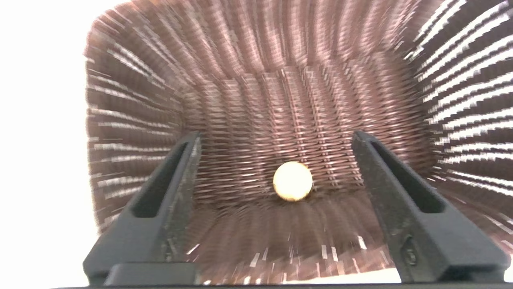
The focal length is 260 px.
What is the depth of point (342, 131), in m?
0.266
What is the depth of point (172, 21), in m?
0.218
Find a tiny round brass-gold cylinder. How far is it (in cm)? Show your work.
Position in the image: (292, 181)
Endpoints: (273, 181), (313, 181)
Apparent size = 313 - 273 = 40 px
True size ≈ 3.9 cm
Distance from the camera = focal length × true size / apparent size = 260 × 3.9 / 40 = 25.4 cm
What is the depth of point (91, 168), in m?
0.177
